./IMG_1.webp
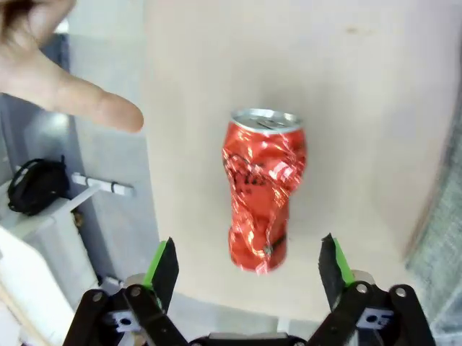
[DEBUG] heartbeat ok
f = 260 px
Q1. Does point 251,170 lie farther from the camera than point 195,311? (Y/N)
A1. N

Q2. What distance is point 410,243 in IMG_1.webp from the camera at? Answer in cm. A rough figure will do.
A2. 21 cm

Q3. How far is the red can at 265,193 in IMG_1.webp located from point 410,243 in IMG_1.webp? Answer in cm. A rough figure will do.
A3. 16 cm

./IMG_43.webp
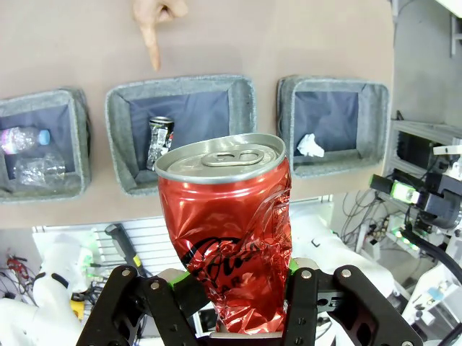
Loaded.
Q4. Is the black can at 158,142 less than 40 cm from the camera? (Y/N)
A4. N

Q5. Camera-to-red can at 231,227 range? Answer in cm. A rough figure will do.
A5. 9 cm

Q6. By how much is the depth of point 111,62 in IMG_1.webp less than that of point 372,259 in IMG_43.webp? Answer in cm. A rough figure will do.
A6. 87 cm

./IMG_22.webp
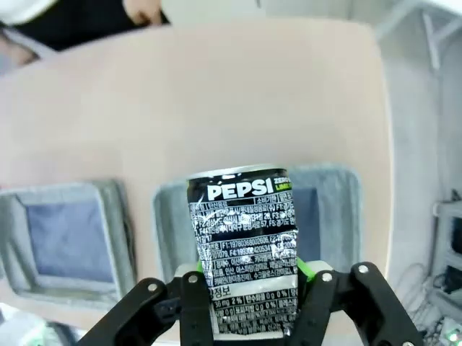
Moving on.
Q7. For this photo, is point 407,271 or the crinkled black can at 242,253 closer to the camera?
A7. The crinkled black can at 242,253

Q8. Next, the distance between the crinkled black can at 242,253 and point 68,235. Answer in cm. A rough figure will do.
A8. 46 cm

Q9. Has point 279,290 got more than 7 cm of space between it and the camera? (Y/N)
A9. Y

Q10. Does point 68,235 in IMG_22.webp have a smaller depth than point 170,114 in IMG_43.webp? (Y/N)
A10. Y

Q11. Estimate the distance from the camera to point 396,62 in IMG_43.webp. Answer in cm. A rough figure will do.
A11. 159 cm

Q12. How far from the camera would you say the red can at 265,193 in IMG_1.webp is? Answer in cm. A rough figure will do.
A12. 17 cm

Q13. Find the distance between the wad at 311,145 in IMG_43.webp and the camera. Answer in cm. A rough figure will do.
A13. 61 cm

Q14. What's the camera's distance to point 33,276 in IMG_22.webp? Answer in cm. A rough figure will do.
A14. 43 cm

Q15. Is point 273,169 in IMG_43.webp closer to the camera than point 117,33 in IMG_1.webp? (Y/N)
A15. Y

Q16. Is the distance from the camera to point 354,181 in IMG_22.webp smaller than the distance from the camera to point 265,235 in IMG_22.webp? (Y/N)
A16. N

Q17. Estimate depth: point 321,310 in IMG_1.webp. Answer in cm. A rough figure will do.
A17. 27 cm

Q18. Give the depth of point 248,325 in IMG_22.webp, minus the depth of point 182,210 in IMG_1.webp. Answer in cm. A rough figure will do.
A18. -15 cm

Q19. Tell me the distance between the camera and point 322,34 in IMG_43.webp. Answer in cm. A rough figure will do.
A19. 55 cm

